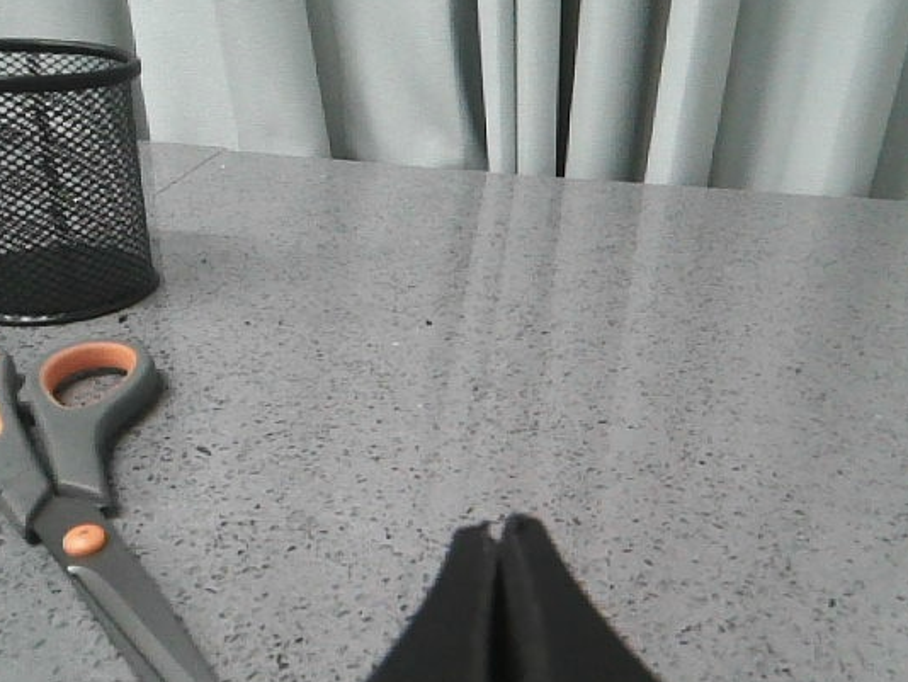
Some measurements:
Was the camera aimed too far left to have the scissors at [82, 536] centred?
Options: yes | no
no
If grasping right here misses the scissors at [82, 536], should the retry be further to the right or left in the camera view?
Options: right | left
left
